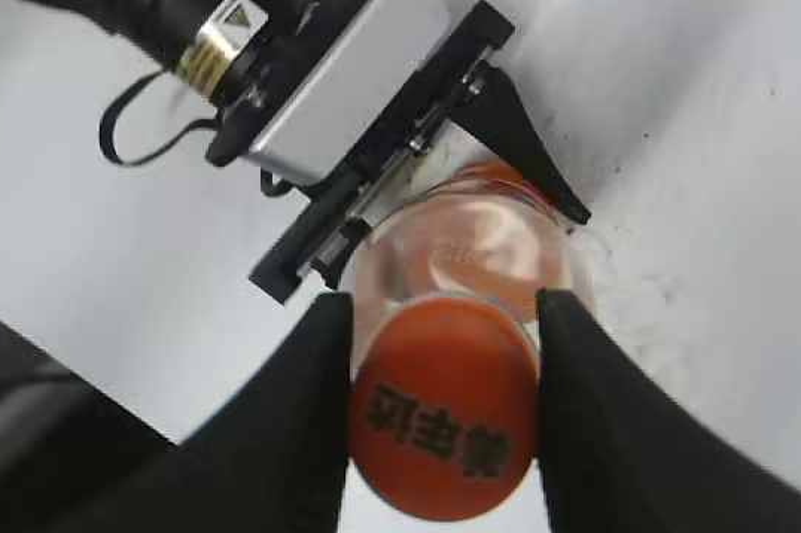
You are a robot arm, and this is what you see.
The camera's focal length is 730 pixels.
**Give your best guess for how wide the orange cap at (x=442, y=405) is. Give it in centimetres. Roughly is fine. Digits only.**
3

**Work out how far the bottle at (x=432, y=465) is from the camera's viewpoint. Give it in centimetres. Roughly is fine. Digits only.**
10

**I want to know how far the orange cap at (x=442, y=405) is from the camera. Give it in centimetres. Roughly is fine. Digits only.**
10

